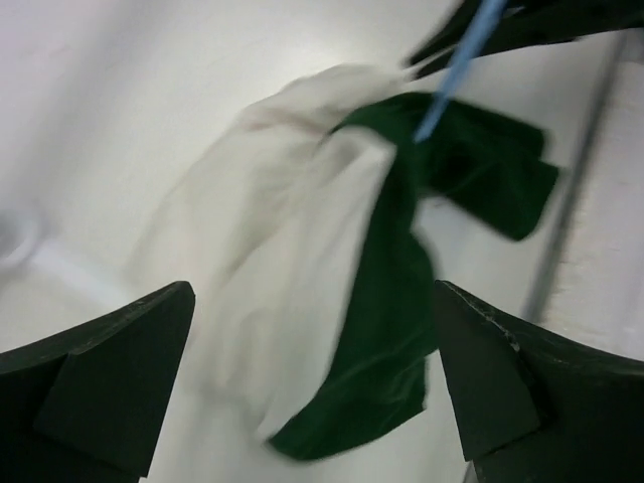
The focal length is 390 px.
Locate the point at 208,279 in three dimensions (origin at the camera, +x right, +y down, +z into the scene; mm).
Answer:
(-103, 29, 349)

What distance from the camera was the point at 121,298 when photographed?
0.332 m

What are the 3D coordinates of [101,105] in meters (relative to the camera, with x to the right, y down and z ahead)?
(-0.200, -0.127, 0.349)

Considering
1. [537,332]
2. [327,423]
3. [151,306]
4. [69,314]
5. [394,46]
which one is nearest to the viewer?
[537,332]

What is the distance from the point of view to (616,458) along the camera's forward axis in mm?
59

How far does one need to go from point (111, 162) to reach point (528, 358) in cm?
37.0

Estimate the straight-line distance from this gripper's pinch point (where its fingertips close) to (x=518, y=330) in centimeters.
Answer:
7.7

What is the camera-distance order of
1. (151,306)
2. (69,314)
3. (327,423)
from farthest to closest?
(69,314) > (327,423) > (151,306)

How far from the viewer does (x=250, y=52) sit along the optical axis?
0.362 m

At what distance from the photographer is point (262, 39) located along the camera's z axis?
1.190 ft

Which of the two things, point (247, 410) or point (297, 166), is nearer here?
point (297, 166)

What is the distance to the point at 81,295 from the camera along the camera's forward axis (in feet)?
1.077

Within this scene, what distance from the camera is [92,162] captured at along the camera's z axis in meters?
0.347

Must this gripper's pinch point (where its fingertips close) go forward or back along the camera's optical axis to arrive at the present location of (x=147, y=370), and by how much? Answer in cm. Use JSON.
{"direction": "back", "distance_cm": 3.6}

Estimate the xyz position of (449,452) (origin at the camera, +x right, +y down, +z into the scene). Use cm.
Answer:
(12.1, 19.9, 37.8)

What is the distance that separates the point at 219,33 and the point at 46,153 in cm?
18.8

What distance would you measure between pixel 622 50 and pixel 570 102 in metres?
0.079

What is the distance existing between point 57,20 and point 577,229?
52.4 cm

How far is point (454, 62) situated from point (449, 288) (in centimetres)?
16.9

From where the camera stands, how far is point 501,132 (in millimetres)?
372

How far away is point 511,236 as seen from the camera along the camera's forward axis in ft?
1.255

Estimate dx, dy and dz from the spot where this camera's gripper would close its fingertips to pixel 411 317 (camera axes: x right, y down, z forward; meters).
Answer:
(0.072, 0.038, 0.151)

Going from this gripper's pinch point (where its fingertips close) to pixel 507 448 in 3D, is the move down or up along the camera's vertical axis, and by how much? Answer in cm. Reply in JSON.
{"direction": "down", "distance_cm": 2.9}

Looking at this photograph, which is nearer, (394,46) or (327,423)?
(327,423)

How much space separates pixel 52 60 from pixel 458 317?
1.334 ft

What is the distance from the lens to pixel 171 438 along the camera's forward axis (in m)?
0.352

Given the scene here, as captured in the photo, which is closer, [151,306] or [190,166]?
[151,306]
